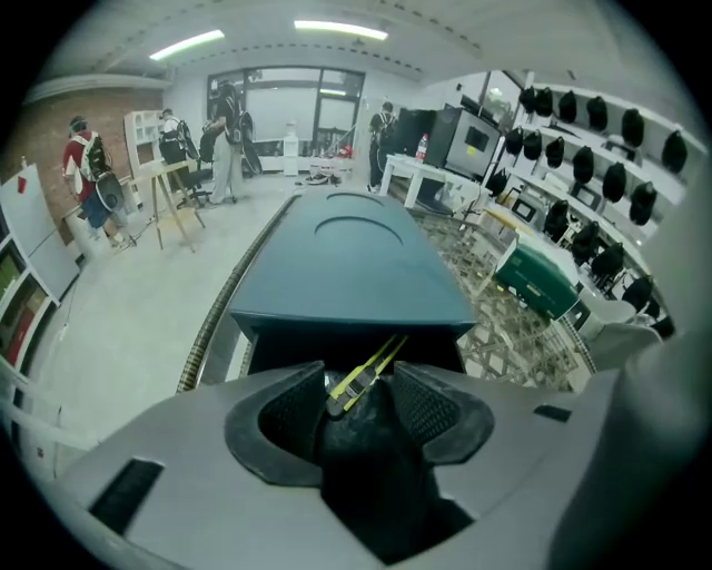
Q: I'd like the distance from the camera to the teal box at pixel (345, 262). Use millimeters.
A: 110 mm
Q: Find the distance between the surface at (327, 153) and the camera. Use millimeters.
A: 3325 mm
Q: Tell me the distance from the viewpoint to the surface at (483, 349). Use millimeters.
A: 173 mm
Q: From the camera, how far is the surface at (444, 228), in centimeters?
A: 42 cm
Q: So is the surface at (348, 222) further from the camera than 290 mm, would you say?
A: no
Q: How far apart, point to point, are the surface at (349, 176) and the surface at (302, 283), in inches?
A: 157 in
